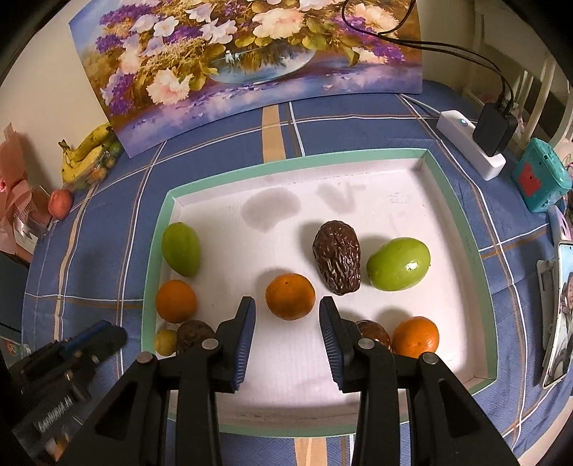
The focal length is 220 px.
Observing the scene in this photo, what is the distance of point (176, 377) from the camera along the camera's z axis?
0.205 feet

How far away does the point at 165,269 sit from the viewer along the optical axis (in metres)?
0.202

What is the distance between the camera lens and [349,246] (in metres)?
0.155

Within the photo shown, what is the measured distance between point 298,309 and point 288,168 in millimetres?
137

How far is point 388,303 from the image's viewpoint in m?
0.159

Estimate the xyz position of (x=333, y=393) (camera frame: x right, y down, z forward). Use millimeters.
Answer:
(37, 114, 138)

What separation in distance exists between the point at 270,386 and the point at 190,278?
125 mm

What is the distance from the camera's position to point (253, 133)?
276 millimetres

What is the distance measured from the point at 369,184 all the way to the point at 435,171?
0.247ft

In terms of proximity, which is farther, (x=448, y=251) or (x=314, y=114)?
(x=314, y=114)

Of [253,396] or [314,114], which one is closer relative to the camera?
[253,396]

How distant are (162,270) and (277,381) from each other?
0.152m

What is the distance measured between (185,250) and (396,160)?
22.8cm

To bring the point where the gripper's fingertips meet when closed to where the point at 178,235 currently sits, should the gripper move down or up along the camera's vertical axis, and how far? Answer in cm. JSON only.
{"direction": "up", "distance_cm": 4.6}

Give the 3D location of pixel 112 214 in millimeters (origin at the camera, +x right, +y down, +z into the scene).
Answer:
(-288, -51, 279)

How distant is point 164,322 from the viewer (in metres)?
0.183

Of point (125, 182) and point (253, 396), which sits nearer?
point (253, 396)

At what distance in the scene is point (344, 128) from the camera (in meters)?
0.253

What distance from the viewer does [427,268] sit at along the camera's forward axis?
0.446 feet

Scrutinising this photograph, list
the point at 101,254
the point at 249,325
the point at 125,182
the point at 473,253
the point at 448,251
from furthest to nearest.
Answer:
the point at 125,182 → the point at 101,254 → the point at 448,251 → the point at 473,253 → the point at 249,325

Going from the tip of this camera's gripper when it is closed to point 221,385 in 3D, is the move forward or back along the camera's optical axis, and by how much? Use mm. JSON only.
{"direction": "back", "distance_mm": 65}

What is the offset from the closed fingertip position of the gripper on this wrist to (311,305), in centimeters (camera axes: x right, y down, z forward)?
(1.8, 0.6, 2.4)

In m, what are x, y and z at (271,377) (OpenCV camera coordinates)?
(-0.011, 0.104, 0.152)

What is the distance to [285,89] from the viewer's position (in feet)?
0.949

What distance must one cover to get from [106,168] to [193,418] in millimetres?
523

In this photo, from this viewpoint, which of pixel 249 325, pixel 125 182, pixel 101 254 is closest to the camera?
pixel 249 325

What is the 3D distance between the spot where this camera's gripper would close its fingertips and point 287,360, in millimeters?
59
